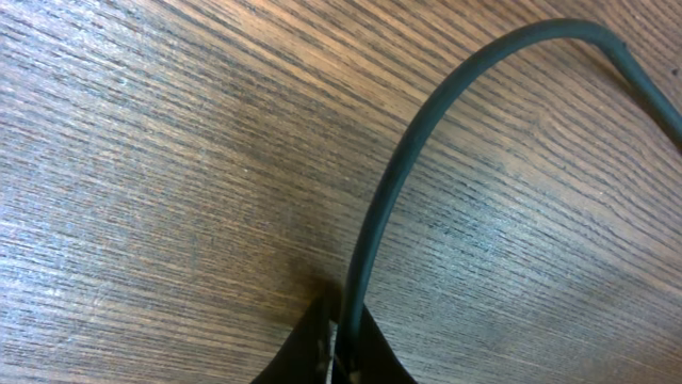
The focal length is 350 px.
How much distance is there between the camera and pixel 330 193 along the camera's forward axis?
9.0 cm

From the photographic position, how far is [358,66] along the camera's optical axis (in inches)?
3.27

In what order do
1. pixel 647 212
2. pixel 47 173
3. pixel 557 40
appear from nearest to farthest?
1. pixel 47 173
2. pixel 557 40
3. pixel 647 212

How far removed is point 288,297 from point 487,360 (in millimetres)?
77

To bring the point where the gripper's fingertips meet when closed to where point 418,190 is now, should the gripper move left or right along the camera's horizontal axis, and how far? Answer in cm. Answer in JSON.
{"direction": "right", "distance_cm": 2.2}

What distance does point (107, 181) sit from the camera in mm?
76

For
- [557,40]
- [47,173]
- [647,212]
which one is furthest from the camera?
[647,212]

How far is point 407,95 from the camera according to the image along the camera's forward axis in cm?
8.8

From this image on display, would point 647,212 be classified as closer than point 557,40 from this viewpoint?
No

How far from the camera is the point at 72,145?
0.072m

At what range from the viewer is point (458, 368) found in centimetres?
11.7

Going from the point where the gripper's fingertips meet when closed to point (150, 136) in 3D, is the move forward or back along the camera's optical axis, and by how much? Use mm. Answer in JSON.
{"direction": "back", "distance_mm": 20}

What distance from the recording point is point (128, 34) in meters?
0.070

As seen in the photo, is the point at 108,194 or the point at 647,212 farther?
the point at 647,212

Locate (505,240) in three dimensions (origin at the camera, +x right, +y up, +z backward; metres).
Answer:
(0.052, -0.015, -0.108)

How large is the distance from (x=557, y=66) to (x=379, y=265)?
0.076 metres

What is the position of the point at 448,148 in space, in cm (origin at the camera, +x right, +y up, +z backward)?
(2.9, 1.2, -9.5)

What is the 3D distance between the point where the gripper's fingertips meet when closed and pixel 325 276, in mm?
11

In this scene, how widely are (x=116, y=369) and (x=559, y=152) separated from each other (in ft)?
0.452

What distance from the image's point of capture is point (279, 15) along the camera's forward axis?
7.6cm

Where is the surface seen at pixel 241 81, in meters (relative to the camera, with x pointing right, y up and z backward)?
(-0.023, 0.025, -0.077)

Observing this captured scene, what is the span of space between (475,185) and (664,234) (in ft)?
0.284

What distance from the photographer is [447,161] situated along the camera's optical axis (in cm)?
9.6

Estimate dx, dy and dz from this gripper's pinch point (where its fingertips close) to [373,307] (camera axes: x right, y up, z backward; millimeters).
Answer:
(10, 0, -7)

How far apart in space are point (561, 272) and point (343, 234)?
0.265ft

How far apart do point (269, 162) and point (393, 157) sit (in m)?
0.030

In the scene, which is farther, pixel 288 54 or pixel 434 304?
pixel 434 304
